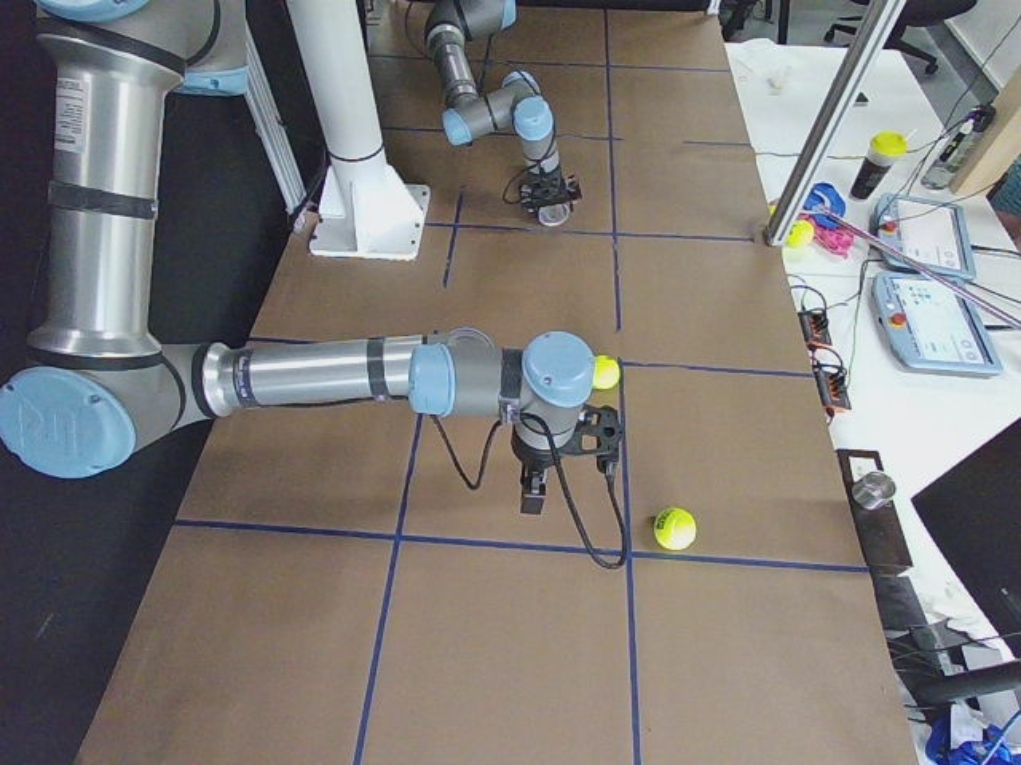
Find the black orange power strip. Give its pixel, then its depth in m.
(833, 388), 1.281 m
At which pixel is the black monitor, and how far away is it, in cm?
(977, 504), 87.4 cm
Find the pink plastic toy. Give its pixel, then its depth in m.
(828, 236), 1.574 m
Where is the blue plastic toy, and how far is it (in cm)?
(825, 196), 168.5 cm
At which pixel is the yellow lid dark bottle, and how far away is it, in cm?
(883, 150), 156.4 cm
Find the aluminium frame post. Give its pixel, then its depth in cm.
(839, 107), 113.6 cm
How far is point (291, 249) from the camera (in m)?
1.434
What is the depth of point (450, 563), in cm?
99.5
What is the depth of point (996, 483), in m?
0.837
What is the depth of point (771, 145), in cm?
184.7
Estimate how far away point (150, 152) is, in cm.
56.7
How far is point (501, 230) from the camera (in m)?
1.468
